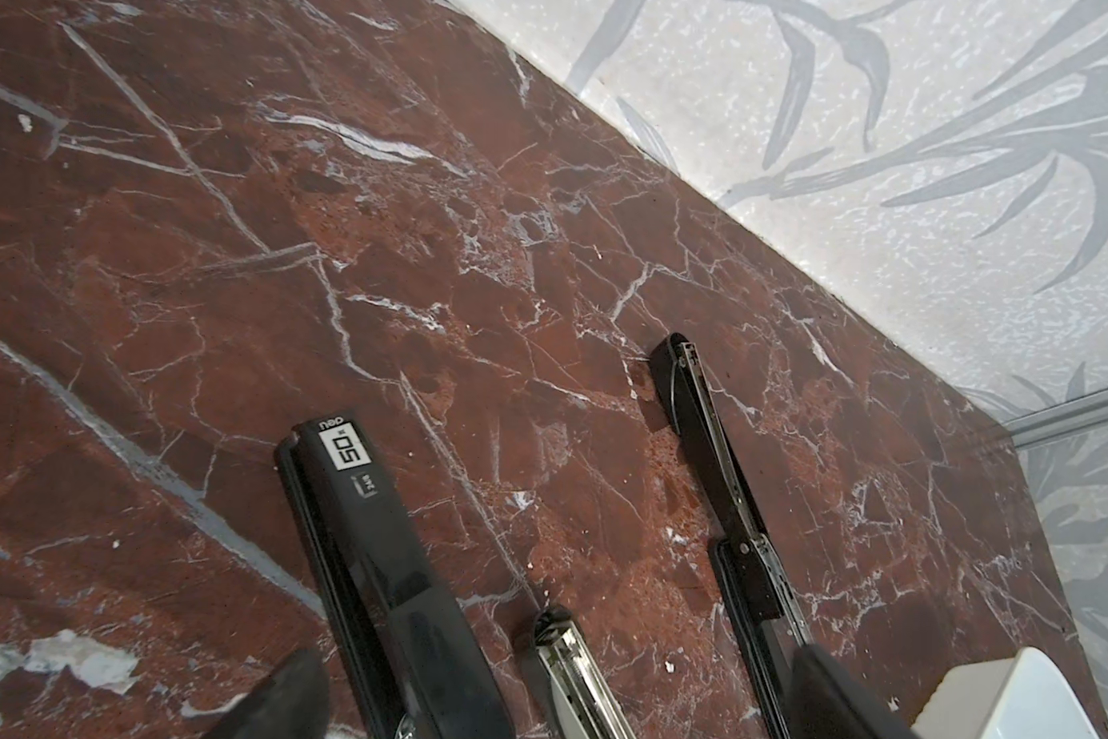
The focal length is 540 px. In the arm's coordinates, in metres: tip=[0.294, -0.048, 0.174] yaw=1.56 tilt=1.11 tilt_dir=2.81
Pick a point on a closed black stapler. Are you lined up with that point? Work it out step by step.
Closed black stapler: pixel (406, 614)
Going straight down, the gripper lands at: (326, 704)
Gap right in the image ≈ 0.012 m
Gap up in the image ≈ 0.026 m
Image right, in the arm's axes = (cos(yaw), sin(yaw)) = (cos(1.56), sin(1.56)) = (0.011, 1.000)
Image up, in the arm's axes = (-sin(yaw), cos(yaw)) = (-1.000, 0.011)
Move = gap right * image right + gap up * image up = 0.012 * (0.011, 1.000) + 0.026 * (-1.000, 0.011) = (-0.026, 0.012) m
Target = tip + move = (0.294, -0.048) + (-0.026, 0.012) = (0.268, -0.036) m
Length of the move = sqrt((-0.026)^2 + 0.012^2) = 0.029 m
Lined up (within 0.02 m)? 0.029 >= 0.02, so no
